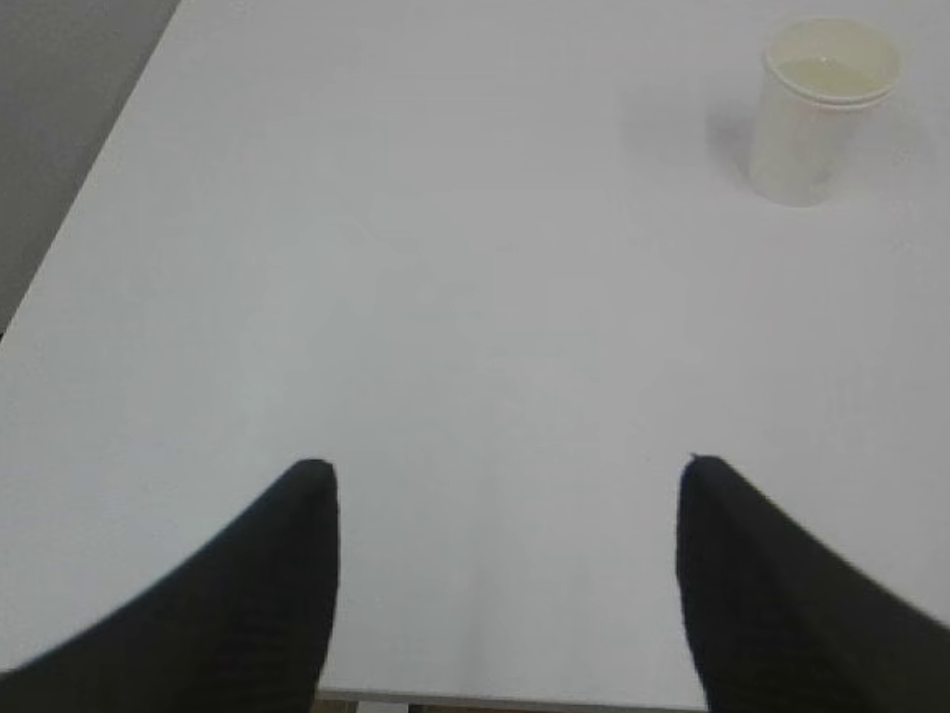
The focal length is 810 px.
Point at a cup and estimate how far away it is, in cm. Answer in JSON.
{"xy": [822, 111], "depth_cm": 42.4}
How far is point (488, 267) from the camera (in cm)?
46.8
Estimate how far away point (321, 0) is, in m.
0.636
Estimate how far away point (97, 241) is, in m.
0.490
